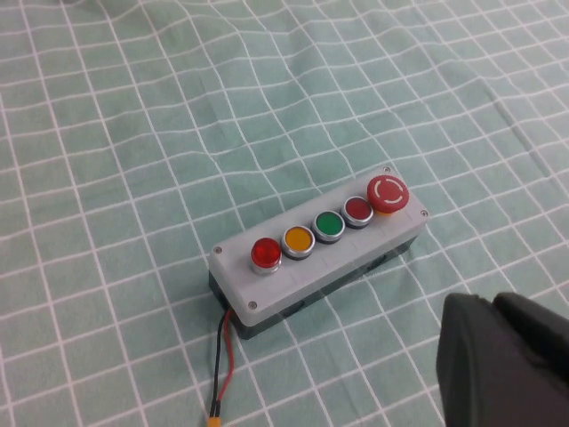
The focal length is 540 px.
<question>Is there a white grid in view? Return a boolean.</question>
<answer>True</answer>
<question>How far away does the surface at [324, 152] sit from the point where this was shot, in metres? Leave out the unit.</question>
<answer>0.615</answer>
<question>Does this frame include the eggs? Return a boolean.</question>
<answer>False</answer>
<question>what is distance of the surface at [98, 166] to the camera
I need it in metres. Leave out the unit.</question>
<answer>0.567</answer>
